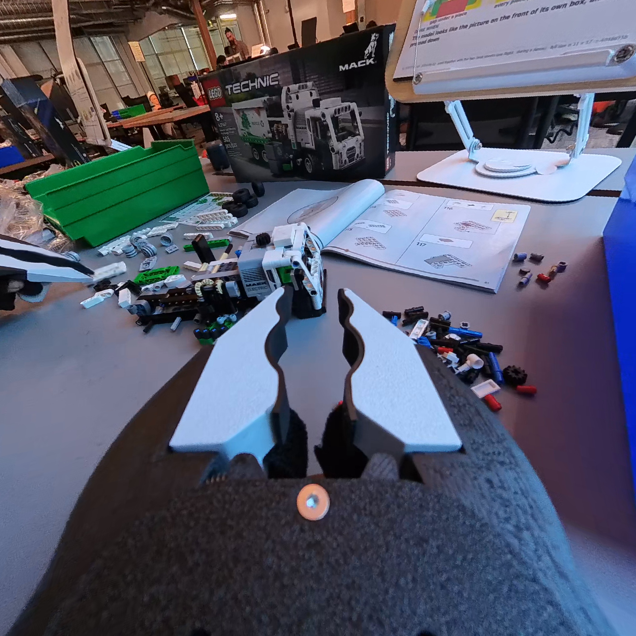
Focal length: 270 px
- nearer the camera, pixel (334, 133) or the partly built truck near (254, 275): The partly built truck near (254, 275).
- distance from camera to pixel (252, 127): 0.521 meters.
- pixel (243, 165) ↔ the partly built truck near (254, 275) distance: 0.480 meters.
- depth reading for pixel (635, 396): 0.144 meters.
- depth reading for pixel (243, 165): 0.590 meters.
- camera-to-pixel (469, 411) distance: 0.071 meters.
